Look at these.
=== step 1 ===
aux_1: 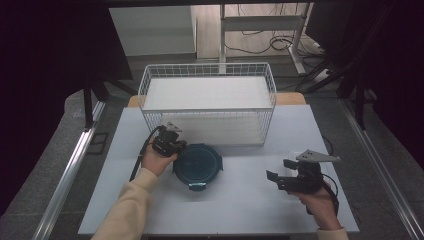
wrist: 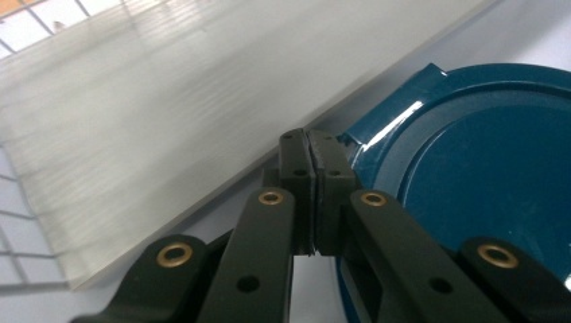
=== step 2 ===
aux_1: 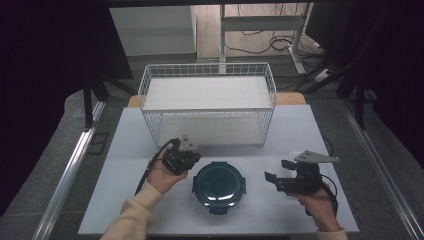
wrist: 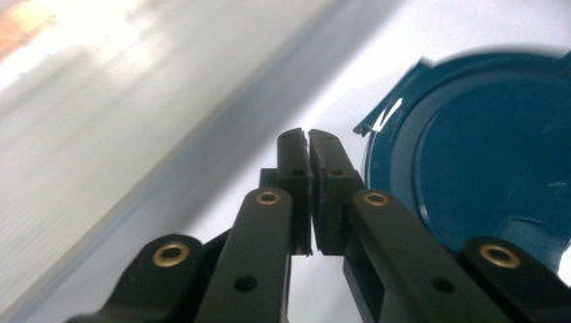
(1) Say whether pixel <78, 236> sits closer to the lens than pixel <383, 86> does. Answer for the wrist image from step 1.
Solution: Yes
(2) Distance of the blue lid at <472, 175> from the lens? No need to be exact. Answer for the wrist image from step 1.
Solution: 9 cm
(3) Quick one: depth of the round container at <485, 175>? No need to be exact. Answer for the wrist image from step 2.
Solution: 10 cm
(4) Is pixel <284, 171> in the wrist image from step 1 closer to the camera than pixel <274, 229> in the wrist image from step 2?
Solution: No
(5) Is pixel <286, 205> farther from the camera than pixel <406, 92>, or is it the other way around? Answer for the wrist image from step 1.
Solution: Pixel <406, 92>
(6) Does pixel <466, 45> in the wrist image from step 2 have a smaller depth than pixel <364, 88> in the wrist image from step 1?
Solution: No
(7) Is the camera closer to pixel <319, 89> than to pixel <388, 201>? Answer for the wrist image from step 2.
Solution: No
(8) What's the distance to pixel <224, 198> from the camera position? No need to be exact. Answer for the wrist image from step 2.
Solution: 20 cm
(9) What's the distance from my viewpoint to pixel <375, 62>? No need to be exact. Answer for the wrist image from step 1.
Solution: 18 cm
